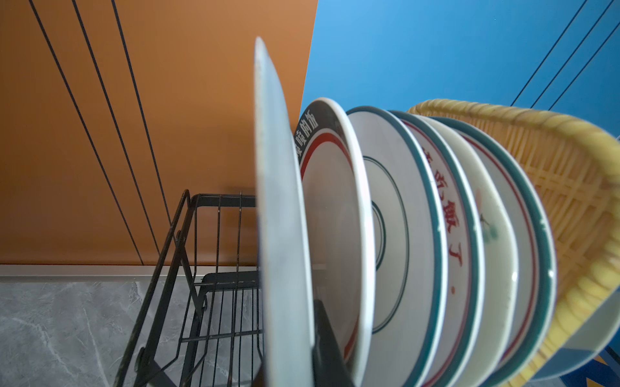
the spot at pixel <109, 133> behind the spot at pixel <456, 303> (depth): 19.2 centimeters.
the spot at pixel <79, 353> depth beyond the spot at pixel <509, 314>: 22.4 centimeters.
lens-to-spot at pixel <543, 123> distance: 13.0 centimeters.
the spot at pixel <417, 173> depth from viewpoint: 10.6 centimeters.
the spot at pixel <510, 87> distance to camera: 31.6 centimeters.
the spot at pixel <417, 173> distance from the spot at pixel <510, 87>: 35.0 centimeters.
